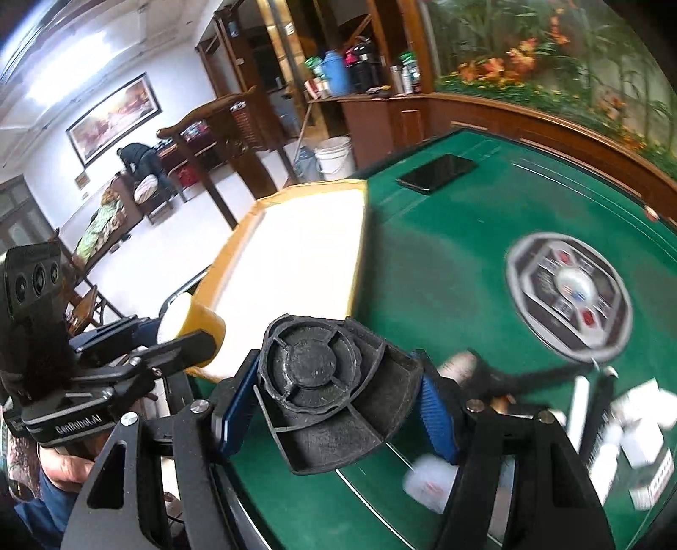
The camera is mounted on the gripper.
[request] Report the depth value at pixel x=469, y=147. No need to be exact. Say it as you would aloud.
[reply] forty-eight centimetres
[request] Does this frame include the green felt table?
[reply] yep
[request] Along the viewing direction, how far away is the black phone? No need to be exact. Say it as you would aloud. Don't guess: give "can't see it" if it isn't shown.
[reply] forty centimetres
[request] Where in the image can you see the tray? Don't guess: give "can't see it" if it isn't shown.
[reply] x=359, y=237
